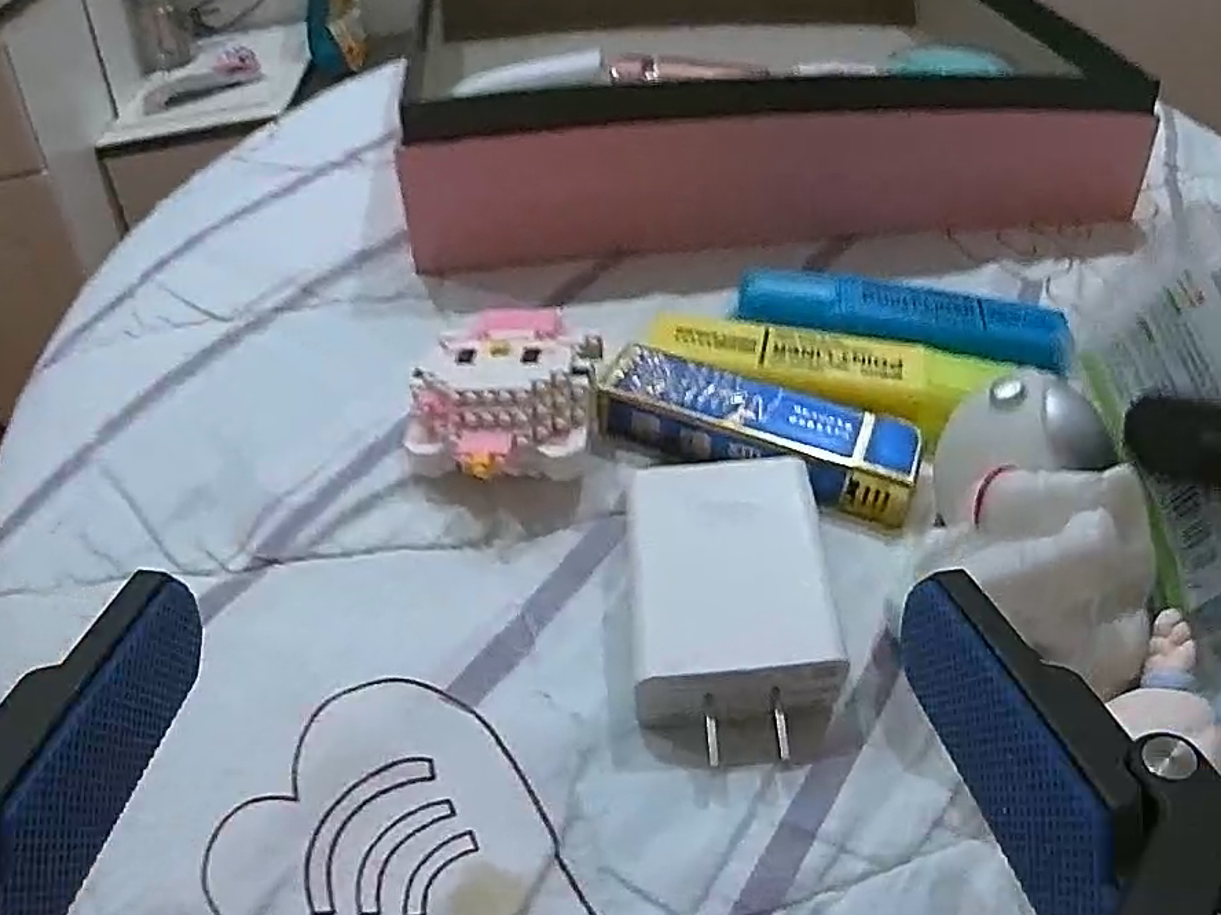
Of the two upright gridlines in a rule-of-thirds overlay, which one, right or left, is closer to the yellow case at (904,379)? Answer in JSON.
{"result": "right"}

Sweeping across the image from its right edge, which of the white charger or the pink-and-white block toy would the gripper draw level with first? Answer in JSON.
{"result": "the white charger"}

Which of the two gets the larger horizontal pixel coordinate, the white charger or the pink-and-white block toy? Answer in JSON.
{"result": "the white charger"}

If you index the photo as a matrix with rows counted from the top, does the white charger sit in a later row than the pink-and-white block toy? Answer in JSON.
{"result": "yes"}

